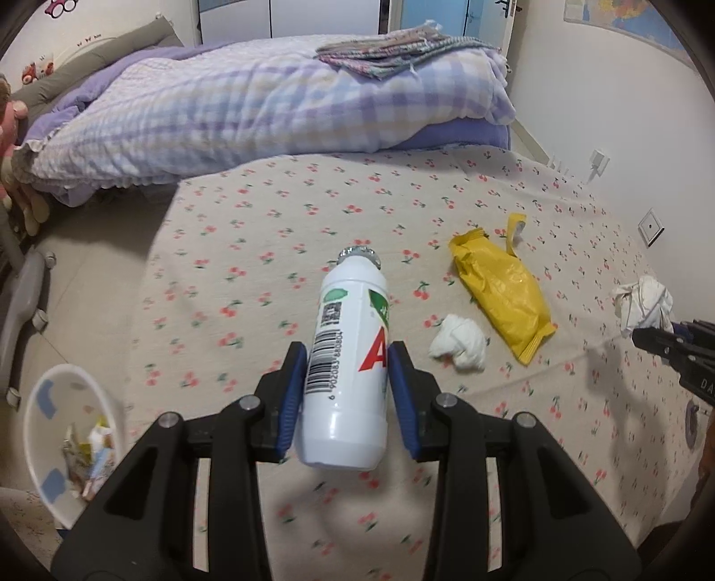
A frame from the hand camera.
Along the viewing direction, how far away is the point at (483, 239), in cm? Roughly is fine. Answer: Looks like 24 cm.
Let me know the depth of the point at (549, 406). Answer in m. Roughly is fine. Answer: Approximately 0.15 m.
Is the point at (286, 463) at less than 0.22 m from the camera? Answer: Yes.
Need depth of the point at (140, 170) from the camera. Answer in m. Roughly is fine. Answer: Maybe 0.42 m.
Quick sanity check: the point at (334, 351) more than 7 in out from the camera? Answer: No.
